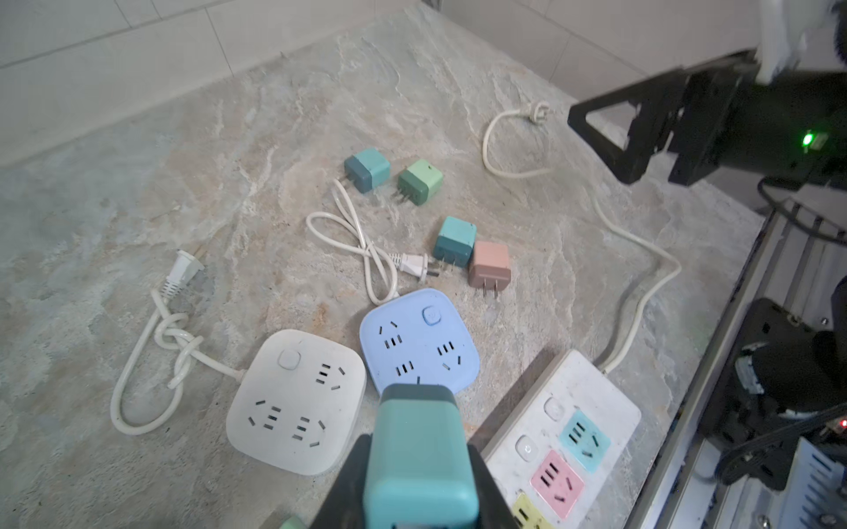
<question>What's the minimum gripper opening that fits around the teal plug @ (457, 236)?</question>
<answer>about 4.1 cm</answer>
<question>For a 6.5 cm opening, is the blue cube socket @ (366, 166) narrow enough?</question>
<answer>yes</answer>
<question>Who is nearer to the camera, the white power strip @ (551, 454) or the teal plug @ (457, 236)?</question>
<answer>the white power strip</answer>
